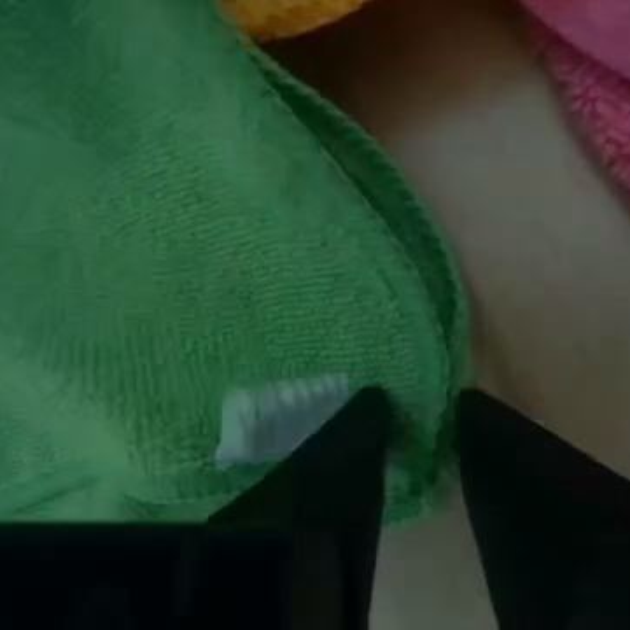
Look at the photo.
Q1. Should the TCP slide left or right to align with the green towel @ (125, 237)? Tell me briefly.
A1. Left, I think.

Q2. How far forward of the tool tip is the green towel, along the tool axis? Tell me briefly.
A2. 0.023 m from the fingertips.

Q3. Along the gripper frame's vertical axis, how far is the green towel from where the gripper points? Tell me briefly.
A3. 0.031 m up in the wrist view.

